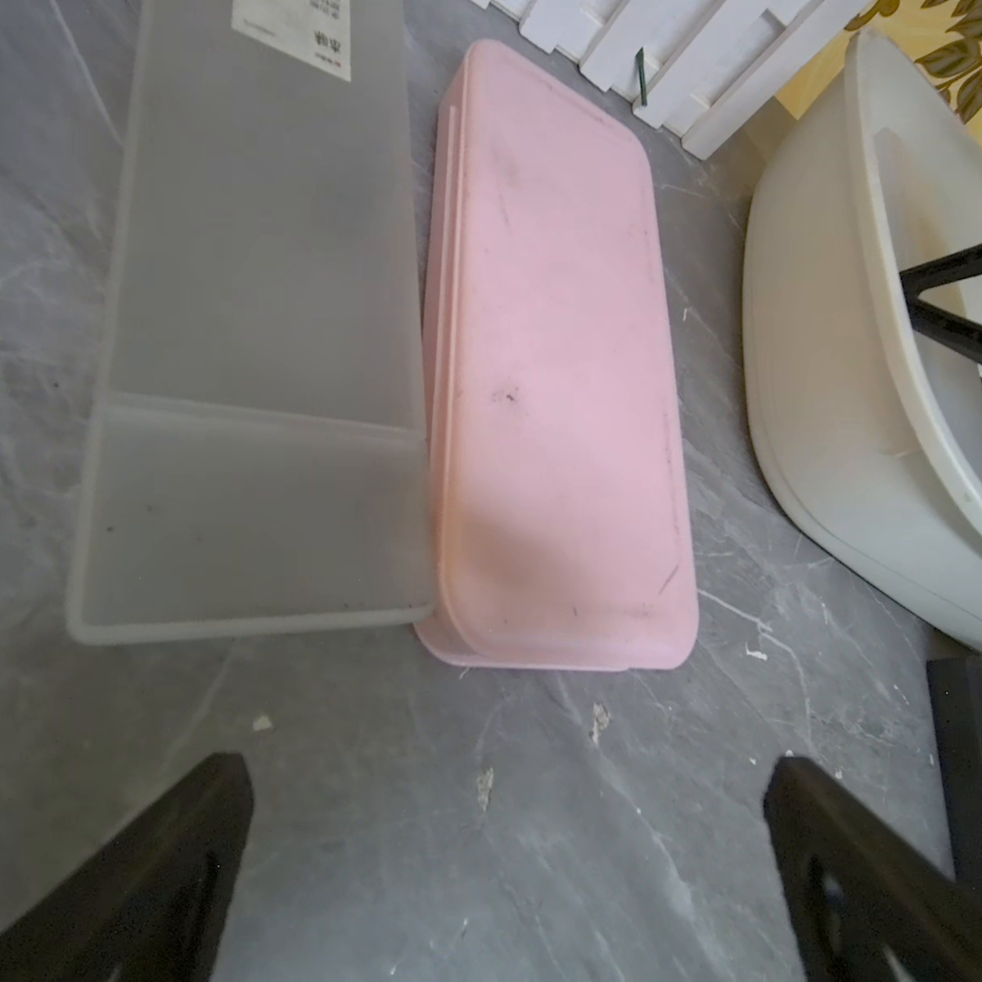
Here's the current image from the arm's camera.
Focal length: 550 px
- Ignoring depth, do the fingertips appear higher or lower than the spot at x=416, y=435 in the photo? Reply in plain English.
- In the photo, the fingertips appear lower than the spot at x=416, y=435.
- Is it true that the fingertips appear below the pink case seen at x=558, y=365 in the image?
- Yes.
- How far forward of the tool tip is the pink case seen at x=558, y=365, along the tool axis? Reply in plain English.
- About 0.101 m, forward only.
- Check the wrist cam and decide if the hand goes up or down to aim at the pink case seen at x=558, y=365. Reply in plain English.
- Up, in its own frame.
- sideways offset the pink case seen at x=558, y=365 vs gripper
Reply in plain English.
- Estimate: 0.018 m right.
